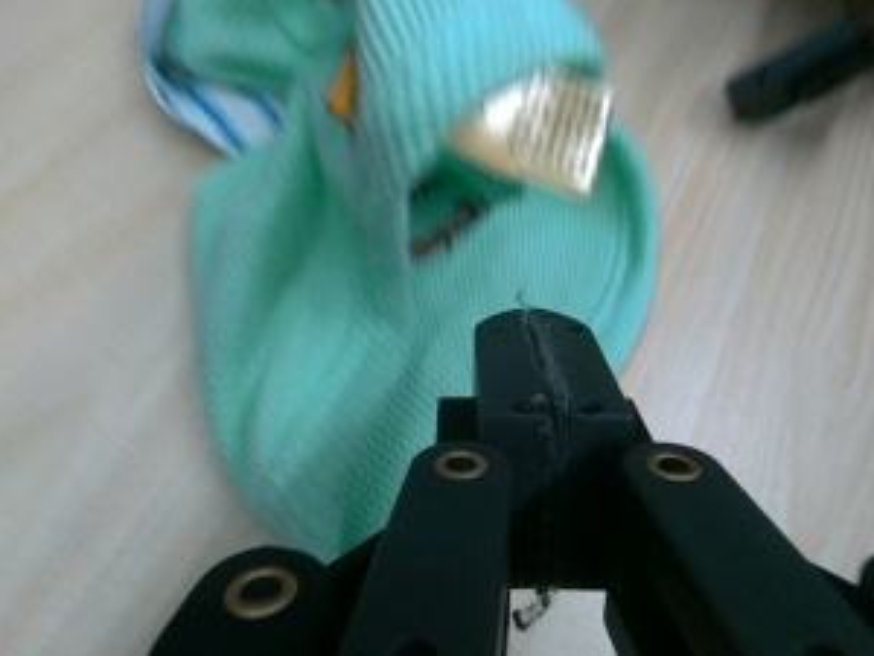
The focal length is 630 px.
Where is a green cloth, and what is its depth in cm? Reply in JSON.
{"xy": [336, 325], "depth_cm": 15.7}
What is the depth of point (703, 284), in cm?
19.0
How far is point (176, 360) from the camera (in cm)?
14.9
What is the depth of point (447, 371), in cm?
15.4
